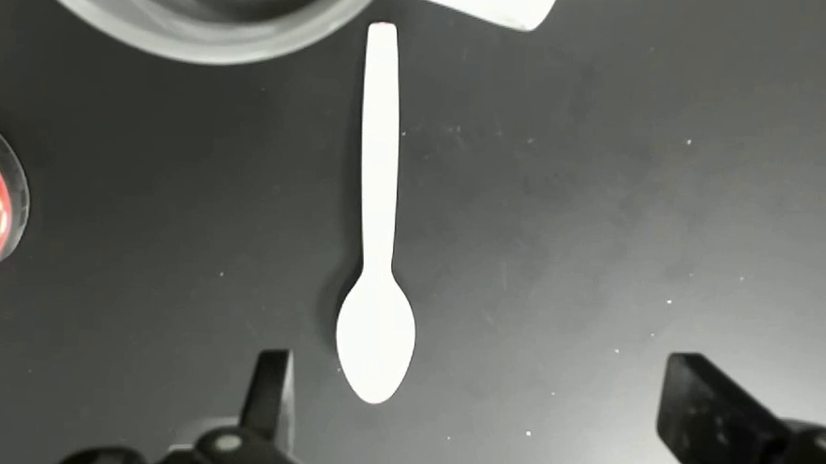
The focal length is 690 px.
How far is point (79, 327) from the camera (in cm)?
28.5
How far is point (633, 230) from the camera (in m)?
0.273
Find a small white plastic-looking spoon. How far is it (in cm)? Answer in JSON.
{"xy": [375, 322], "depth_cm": 28.2}
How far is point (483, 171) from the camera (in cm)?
26.4
